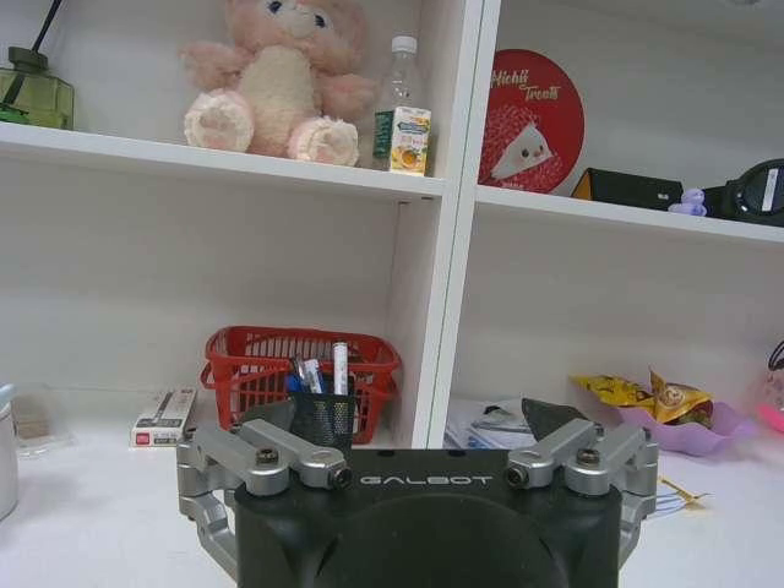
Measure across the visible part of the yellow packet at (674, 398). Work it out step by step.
Physical size ~ 6.1 cm
Edges: (666, 422), (680, 385)
Size in pixels = sqrt((680 - 666)**2 + (422 - 385)**2) = 40 px
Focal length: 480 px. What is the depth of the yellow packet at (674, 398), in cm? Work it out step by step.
Depth = focal length * physical size / size in pixels = 480 * 6.1 / 40 = 73.2 cm
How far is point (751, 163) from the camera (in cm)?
85.0
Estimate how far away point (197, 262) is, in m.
0.71
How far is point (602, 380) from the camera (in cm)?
78.0
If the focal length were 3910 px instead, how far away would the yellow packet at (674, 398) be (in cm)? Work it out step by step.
Depth = focal length * physical size / size in pixels = 3910 * 6.1 / 40 = 596.3 cm
